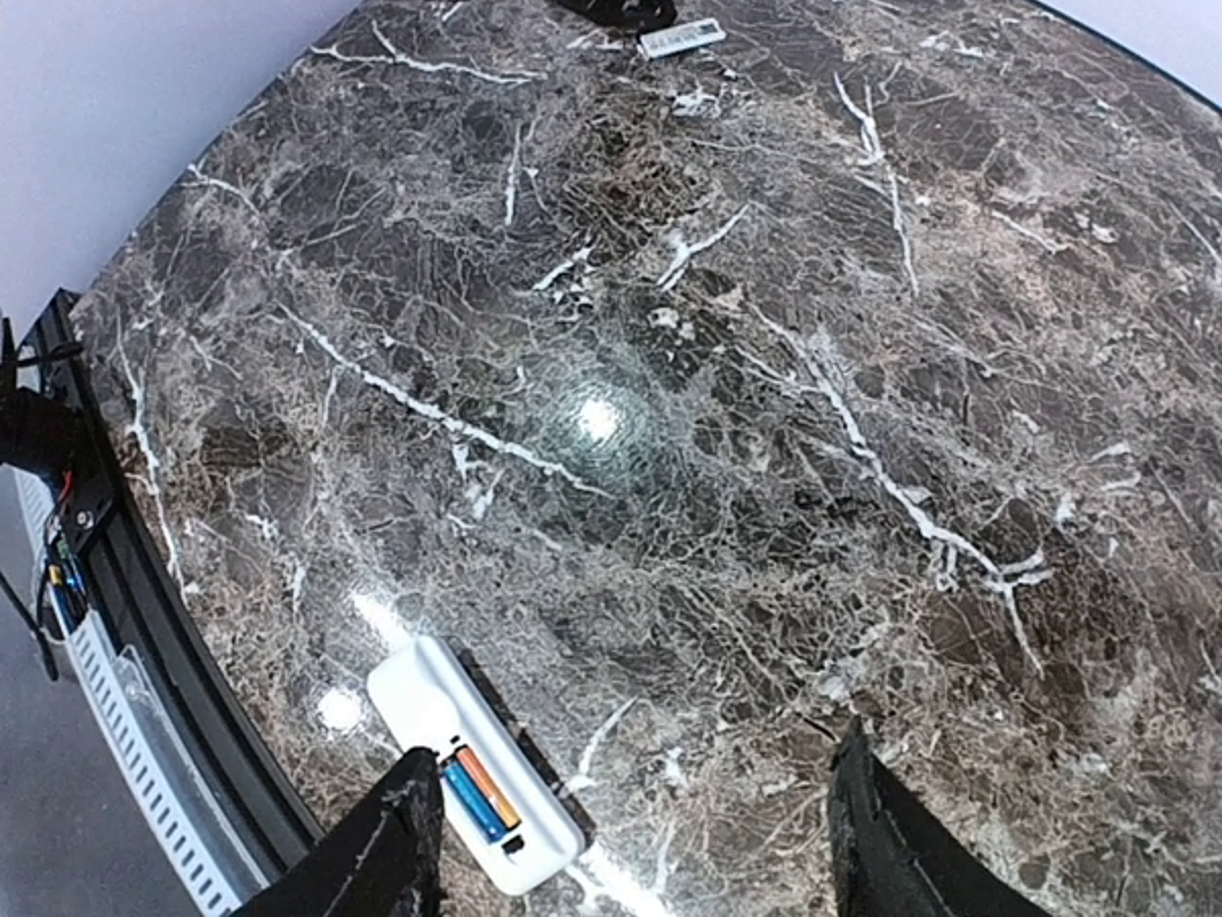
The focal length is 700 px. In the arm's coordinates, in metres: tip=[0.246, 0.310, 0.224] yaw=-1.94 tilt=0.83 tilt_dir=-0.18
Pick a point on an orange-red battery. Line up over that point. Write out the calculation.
Orange-red battery: pixel (463, 754)
Where the gripper would land: (734, 714)
Error right in the picture ≈ -0.122 m
Error up in the picture ≈ -0.022 m
Picture right, in the arm's axes = (cos(yaw), sin(yaw)) = (cos(-1.94), sin(-1.94)) = (-0.361, -0.933)
Picture up, in the arm's axes = (-sin(yaw), cos(yaw)) = (0.933, -0.361)
Move = error right × picture right + error up × picture up = -0.122 × (-0.361, -0.933) + (-0.022) × (0.933, -0.361) = (0.024, 0.122) m
New position = tip + move = (0.246, 0.310) + (0.024, 0.122) = (0.270, 0.432) m
Length of the move = √(0.024² + 0.122²) = 0.124 m
Lined up to begin with (within 0.02 m)? 0.124 ≥ 0.02, so no
